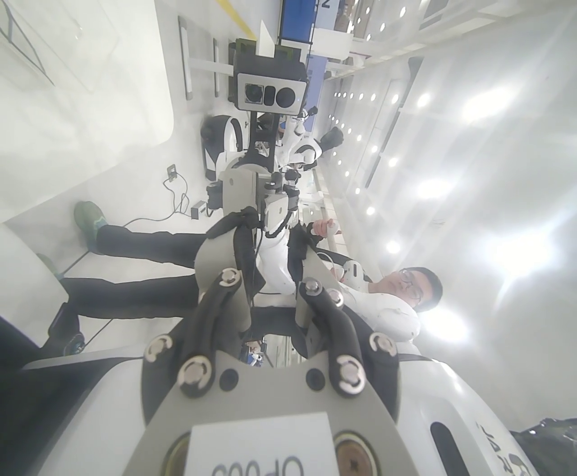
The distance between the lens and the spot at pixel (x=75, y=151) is 26 cm.
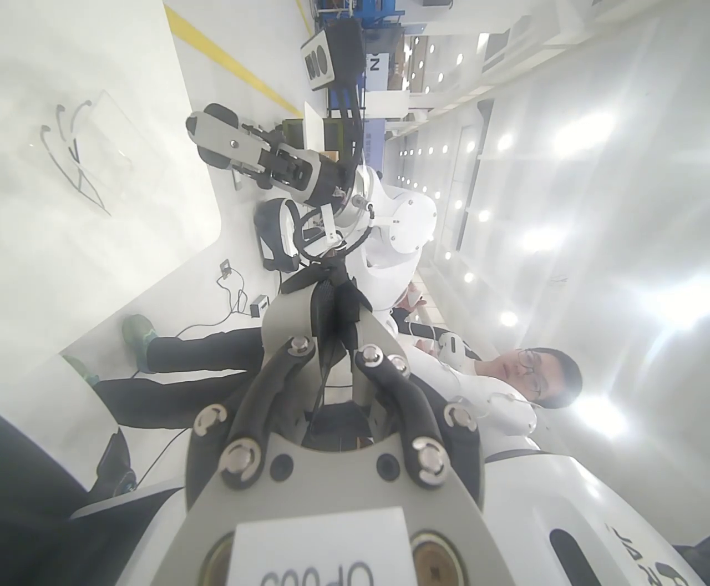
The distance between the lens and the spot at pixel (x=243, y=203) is 202 cm.
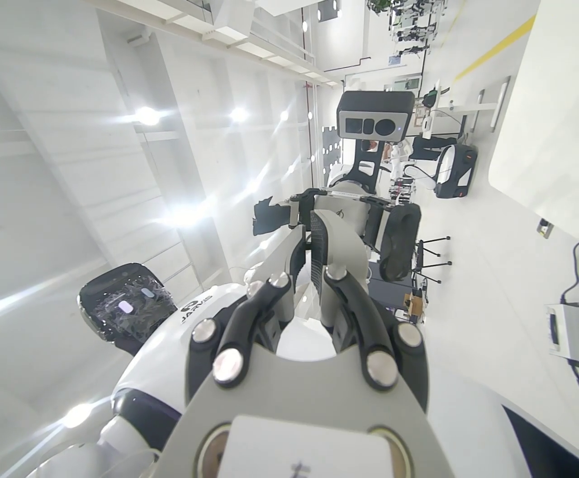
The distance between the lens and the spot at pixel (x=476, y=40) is 266 cm.
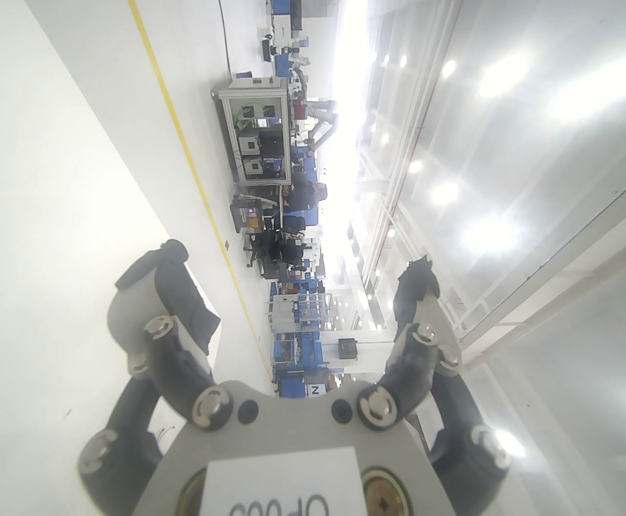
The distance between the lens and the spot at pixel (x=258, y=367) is 448 cm.
